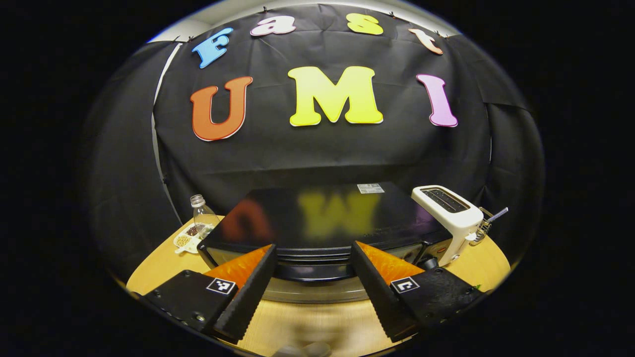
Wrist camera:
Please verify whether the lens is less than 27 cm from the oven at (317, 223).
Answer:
Yes.
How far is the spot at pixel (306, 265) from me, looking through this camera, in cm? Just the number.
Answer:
13.6
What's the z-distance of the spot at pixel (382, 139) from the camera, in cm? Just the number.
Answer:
51.0
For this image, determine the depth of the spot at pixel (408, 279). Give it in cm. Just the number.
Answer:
6.4
